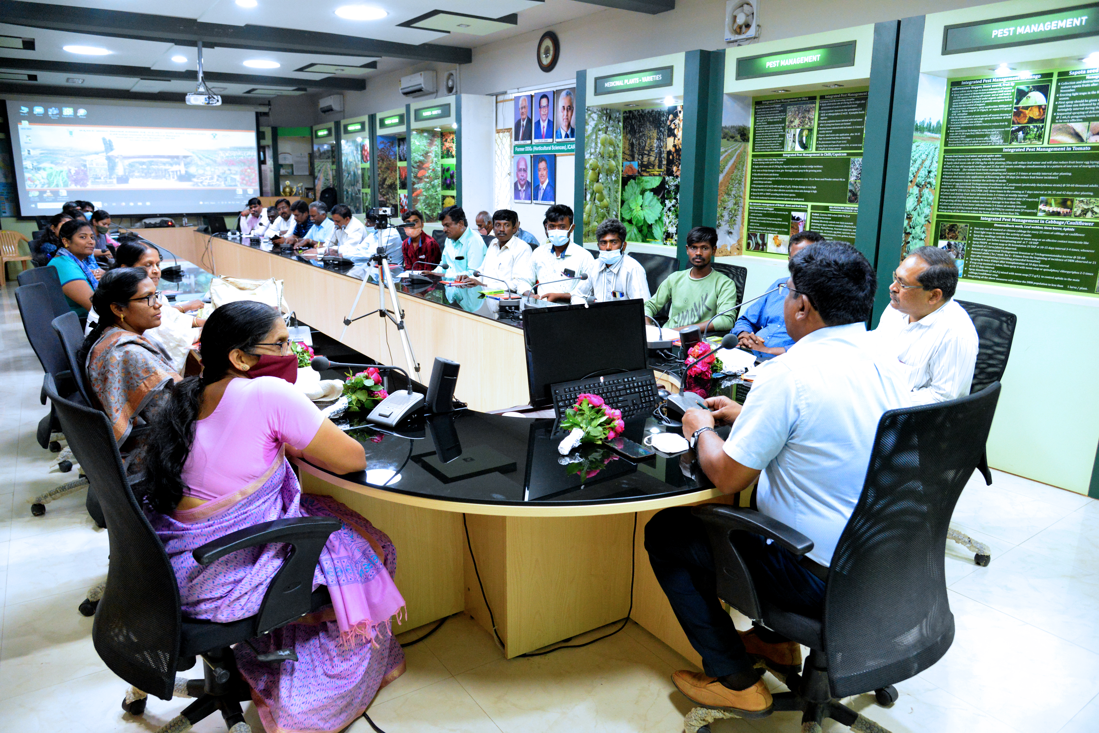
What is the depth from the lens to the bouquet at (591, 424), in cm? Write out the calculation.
Opposite edges: (559, 424), (624, 424)
Actual span across the line of sight ≈ 20.2 cm
Apparent span = 624 - 559 = 65 px
Focal length ≈ 730 px
Distance from the camera = focal length × actual span / apparent span = 730 × 20.2 / 65 = 226.9 cm
